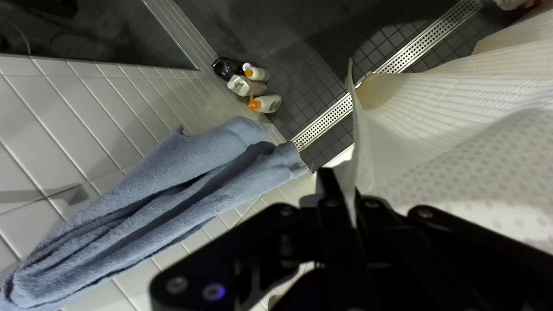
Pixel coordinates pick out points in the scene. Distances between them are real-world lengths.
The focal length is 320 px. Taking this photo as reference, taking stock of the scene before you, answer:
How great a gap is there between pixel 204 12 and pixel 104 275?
1.436 m

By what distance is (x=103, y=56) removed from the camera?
5.746 ft

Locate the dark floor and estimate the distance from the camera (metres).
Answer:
[281, 31], 1.453 metres

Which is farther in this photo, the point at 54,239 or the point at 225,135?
the point at 225,135

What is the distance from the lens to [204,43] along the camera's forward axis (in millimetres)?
1495

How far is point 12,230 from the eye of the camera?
0.395m

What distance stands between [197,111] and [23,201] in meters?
0.611

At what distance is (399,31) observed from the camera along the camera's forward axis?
1.326m

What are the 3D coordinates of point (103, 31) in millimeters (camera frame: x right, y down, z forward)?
(-937, -675, 1718)

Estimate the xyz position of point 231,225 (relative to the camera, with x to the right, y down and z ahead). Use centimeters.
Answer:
(-10.9, 16.8, 76.2)

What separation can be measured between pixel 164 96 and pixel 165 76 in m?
0.120

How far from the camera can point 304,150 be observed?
1.540 m

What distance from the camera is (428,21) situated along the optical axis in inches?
50.88

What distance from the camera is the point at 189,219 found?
47.0 centimetres

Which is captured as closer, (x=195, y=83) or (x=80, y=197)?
(x=80, y=197)

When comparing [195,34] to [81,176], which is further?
[195,34]

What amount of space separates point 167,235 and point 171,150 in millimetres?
184

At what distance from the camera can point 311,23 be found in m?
1.410

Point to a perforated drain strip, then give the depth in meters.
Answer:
(424,45), 1.314 meters
